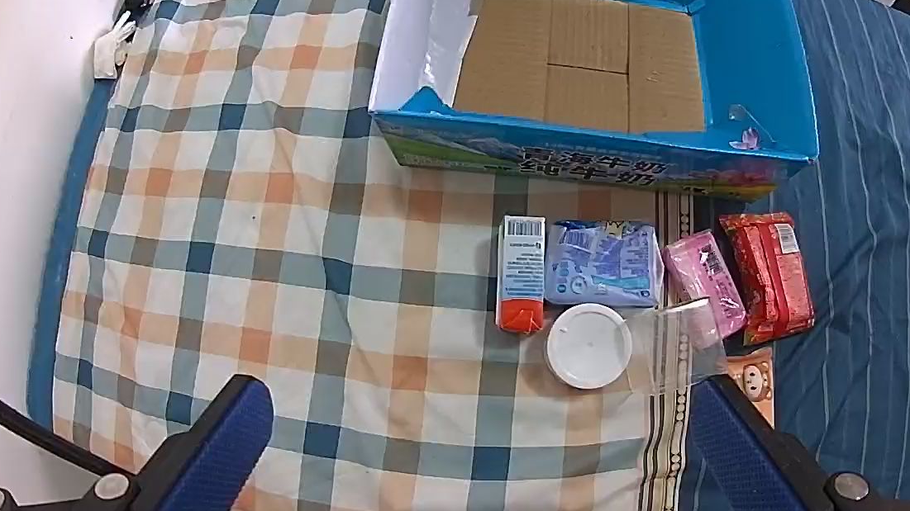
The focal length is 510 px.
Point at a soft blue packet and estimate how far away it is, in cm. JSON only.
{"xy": [604, 262], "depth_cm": 39.0}
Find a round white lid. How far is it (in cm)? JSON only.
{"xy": [588, 345], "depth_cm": 37.9}
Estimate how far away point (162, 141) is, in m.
0.446
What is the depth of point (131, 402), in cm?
38.4
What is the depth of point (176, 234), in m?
0.426
